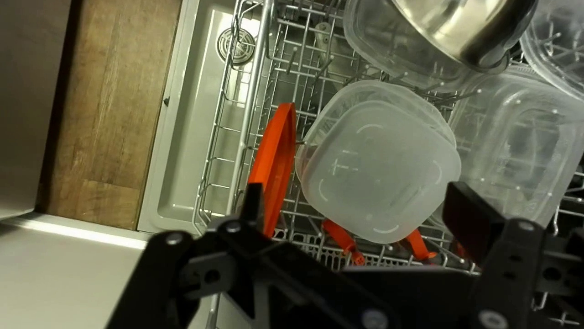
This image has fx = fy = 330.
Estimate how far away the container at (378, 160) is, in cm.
36.3
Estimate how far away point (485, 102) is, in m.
0.370
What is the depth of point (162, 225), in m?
0.741
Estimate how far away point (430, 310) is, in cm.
8.1
